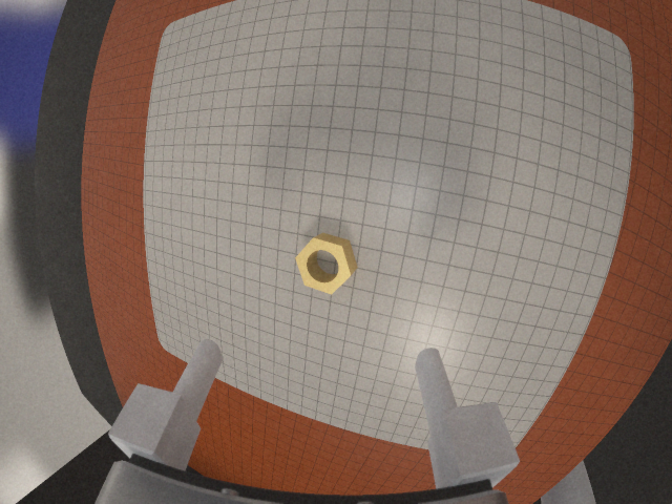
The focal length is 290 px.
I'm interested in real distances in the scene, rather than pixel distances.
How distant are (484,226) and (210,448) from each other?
1.457 feet

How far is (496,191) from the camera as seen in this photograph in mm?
148

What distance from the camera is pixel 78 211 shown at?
1.821 metres

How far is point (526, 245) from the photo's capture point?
5.84 inches

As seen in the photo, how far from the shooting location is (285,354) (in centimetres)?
22.5

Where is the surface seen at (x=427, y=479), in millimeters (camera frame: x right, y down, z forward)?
(93, 230, 218)

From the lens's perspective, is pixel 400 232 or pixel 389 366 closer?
pixel 400 232

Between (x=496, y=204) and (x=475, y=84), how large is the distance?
0.237 feet

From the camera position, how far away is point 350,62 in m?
0.154

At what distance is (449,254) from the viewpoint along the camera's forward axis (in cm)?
16.5

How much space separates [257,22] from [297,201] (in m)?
0.144

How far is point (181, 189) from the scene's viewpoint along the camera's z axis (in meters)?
0.219

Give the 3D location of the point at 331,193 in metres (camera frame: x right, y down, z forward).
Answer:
(-0.003, -0.037, 0.180)

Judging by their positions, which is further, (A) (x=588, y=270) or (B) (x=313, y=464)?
(B) (x=313, y=464)

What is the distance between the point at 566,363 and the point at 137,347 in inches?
18.62

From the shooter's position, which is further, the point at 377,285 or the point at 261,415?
the point at 261,415

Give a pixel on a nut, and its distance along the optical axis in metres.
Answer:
[314,269], 0.187 metres

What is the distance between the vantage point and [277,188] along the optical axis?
190 millimetres
